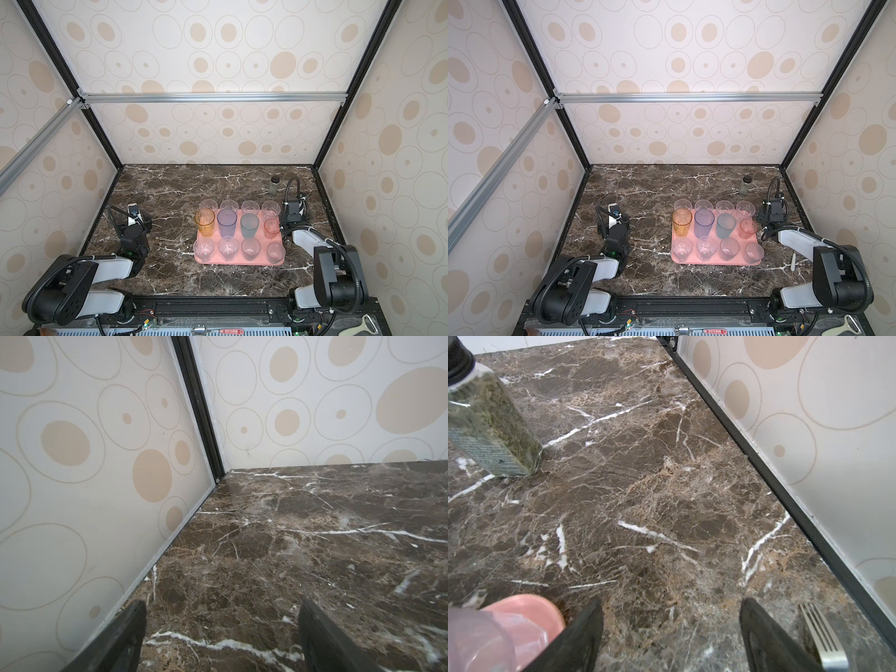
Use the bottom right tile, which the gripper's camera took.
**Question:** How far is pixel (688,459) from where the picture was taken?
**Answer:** Roughly 23.4 centimeters.

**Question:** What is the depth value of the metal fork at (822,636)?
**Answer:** Maybe 16.3 centimeters.

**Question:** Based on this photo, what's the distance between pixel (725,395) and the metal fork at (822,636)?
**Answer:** That's roughly 33.8 centimeters.

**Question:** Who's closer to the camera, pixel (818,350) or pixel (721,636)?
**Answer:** That's pixel (721,636).

